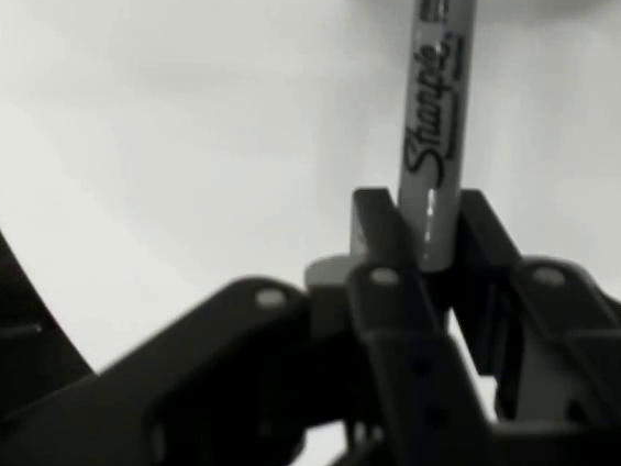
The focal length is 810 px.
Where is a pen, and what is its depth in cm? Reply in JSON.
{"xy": [444, 21], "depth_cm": 14.6}
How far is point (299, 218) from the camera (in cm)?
24.8
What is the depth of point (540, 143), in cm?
22.1
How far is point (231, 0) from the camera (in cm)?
22.8
